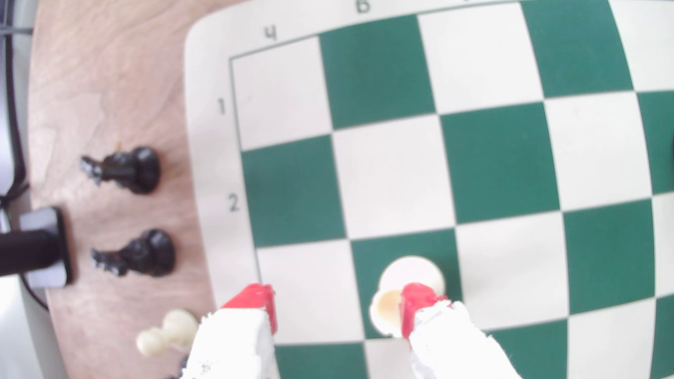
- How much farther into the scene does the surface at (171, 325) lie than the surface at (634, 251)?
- 45 millimeters
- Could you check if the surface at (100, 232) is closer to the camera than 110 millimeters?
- Nope
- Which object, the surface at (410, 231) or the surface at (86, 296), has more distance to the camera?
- The surface at (86, 296)
